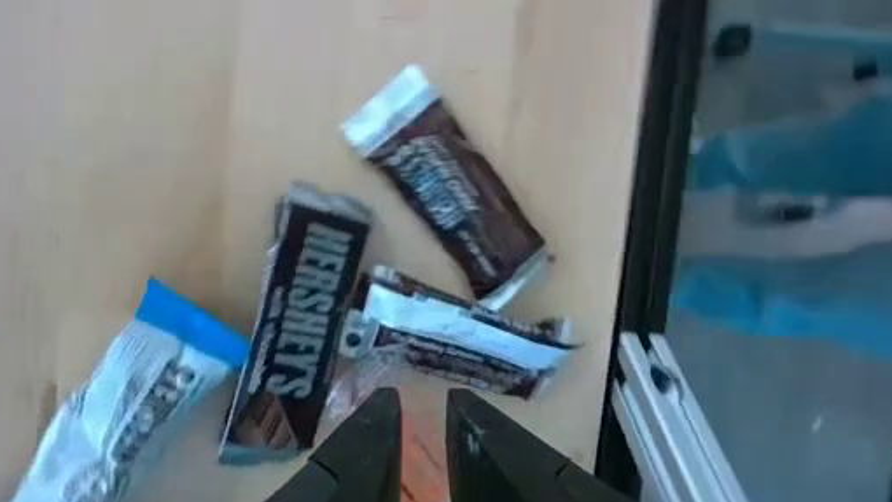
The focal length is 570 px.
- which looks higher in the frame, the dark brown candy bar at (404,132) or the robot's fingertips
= The dark brown candy bar at (404,132).
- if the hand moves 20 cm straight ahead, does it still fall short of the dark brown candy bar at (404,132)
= No.
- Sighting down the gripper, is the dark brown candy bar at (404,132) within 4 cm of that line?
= No.
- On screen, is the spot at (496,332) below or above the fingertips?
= Above.
